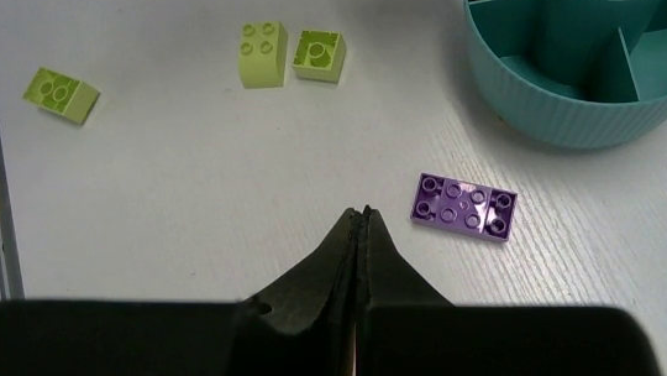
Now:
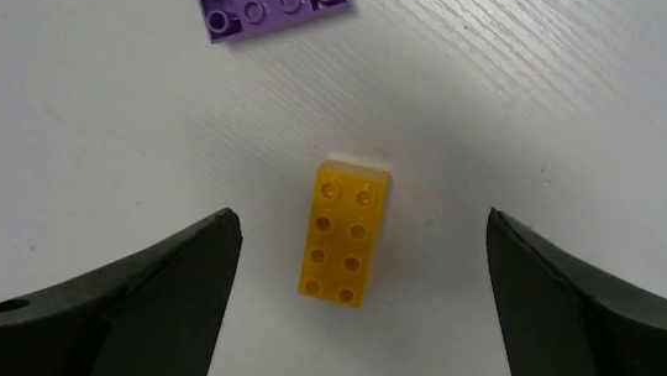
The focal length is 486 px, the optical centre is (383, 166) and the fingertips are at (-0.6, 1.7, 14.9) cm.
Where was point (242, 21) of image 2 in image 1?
[437, 216]
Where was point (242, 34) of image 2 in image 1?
[434, 223]
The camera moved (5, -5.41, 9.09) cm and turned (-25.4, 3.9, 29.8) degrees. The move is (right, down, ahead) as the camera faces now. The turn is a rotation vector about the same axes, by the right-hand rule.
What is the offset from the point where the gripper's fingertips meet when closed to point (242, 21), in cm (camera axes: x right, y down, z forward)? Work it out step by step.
In image 1: (437, 216)
Lens distortion: small
Corrected for the turn = (437, 216) rotated by (25.4, -3.9, -29.8) degrees = (368, -24)
Parallax in x = 368 − 242 = 126 px
Pixels from centre = 368 − 383 = -15 px
Depth = (focal length × move right − pixels from centre × move ahead) ÷ parallax = (486 × 5 − (-15) × 9.09) ÷ 126 = (2430 − (-136.35)) ÷ 126 = 2566.35 ÷ 126 = 20.4 cm
Right of the camera = (x − centre x) × depth ÷ focal length = (242 − 383) × 20.4 ÷ 486 = -5.9 cm
Down from the camera = (y − centre y) × depth ÷ focal length = (21 − 166) × 20.4 ÷ 486 = -6.1 cm
Offset = (right, down, depth) − fingertips = (-5.9, -6.1, 20.4) − (-0.6, 1.7, 14.9) = (-5.3, -7.8, 5.5) cm
Would the fingertips close on that exact spot? no
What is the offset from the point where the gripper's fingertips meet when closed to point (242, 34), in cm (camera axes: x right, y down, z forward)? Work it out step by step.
In image 1: (434, 223)
Lens distortion: small
Corrected for the turn = (434, 223) rotated by (25.4, -3.9, -29.8) degrees = (369, -15)
Parallax in x = 369 − 242 = 127 px
Pixels from centre = 369 − 383 = -14 px
Depth = (focal length × move right − pixels from centre × move ahead) ÷ parallax = (486 × 5 − (-14) × 9.09) ÷ 127 = (2430 − (-127.26)) ÷ 127 = 2557.26 ÷ 127 = 20.1 cm
Right of the camera = (x − centre x) × depth ÷ focal length = (242 − 383) × 20.1 ÷ 486 = -5.8 cm
Down from the camera = (y − centre y) × depth ÷ focal length = (34 − 166) × 20.1 ÷ 486 = -5.5 cm
Offset = (right, down, depth) − fingertips = (-5.8, -5.5, 20.1) − (-0.6, 1.7, 14.9) = (-5.2, -7.2, 5.2) cm
Would the fingertips close on that exact spot? no
